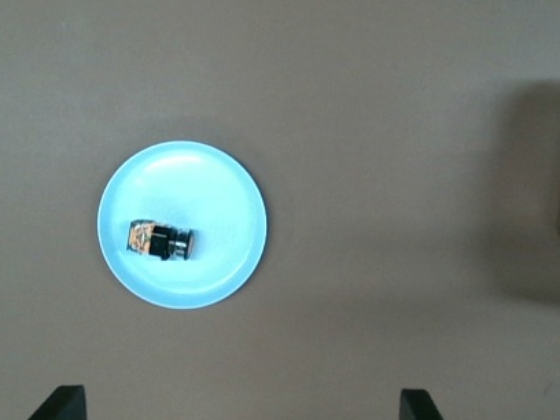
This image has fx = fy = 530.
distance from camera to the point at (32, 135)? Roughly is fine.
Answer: roughly 59 cm
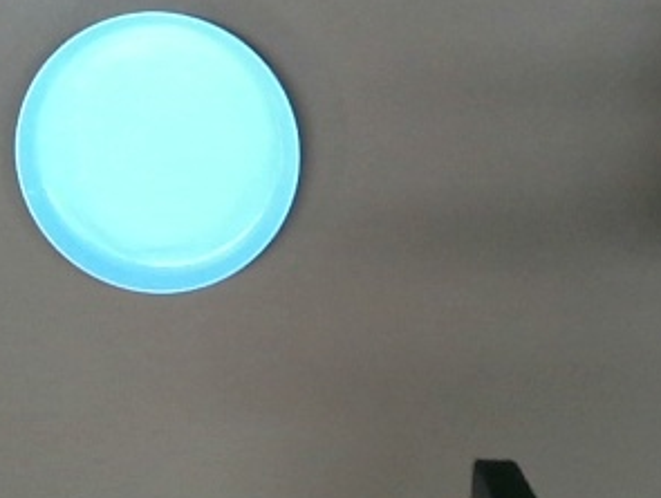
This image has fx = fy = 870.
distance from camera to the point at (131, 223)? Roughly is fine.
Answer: roughly 58 cm
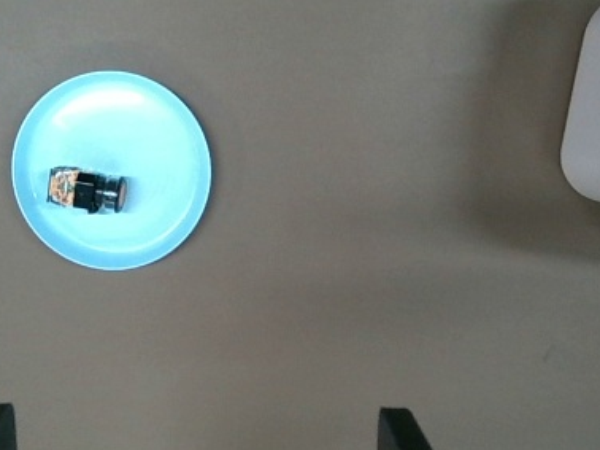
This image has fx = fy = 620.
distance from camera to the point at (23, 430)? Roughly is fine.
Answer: roughly 61 cm
